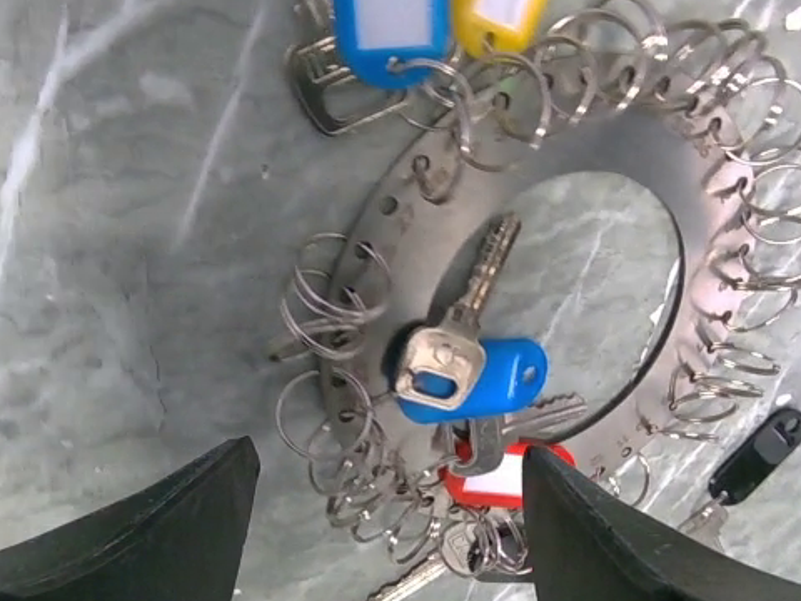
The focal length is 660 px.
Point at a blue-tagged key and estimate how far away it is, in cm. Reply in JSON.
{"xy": [392, 14], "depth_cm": 12.4}
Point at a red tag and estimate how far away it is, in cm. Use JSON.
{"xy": [498, 489], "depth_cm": 20.3}
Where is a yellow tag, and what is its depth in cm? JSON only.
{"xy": [498, 5], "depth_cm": 13.4}
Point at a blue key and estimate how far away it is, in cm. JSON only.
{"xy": [511, 381], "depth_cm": 18.5}
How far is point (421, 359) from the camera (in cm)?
16.9
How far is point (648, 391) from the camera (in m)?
0.22
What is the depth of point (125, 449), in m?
0.15
